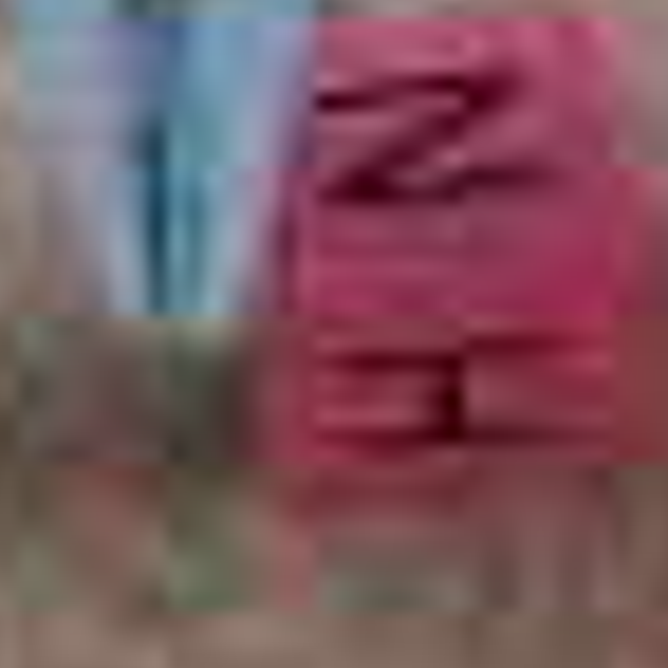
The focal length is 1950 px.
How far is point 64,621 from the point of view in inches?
7.69

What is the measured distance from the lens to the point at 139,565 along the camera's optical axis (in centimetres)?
19.8

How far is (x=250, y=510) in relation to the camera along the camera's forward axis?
0.660 feet

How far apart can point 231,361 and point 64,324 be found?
0.065 feet

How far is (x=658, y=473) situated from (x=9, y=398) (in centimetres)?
6.9

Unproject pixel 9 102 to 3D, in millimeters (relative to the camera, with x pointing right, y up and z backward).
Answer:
(-40, 28, -235)

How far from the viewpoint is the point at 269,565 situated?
19.7cm

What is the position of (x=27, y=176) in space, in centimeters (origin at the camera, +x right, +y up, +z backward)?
(-3.6, 1.9, -22.8)

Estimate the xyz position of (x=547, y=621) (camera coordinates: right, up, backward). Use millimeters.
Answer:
(20, -28, -193)

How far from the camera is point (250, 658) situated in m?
0.192

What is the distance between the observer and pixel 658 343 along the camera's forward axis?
21.0cm

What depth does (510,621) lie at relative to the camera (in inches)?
7.59

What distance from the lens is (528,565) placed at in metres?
0.196

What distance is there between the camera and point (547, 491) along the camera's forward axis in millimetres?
200
